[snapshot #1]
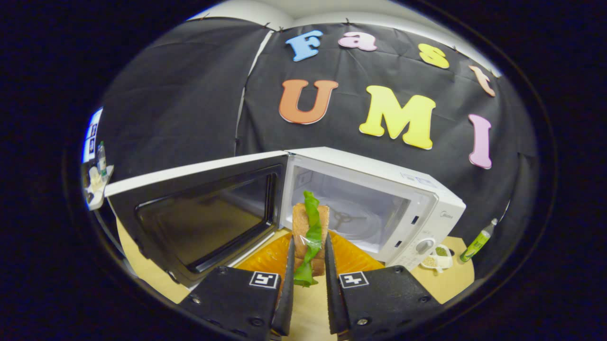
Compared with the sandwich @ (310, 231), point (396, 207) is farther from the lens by twenty-three centimetres.
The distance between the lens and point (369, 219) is forty-five centimetres.
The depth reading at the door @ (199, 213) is seventeen centimetres.
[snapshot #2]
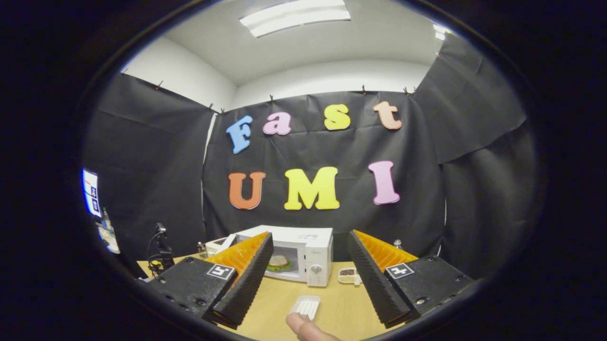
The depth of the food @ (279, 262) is fifty-eight centimetres.
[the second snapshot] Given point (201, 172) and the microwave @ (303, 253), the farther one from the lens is point (201, 172).
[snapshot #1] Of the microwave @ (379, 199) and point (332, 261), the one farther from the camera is the microwave @ (379, 199).
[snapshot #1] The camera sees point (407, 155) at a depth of fifty-five centimetres.
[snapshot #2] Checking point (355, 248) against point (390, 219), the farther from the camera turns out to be point (390, 219).
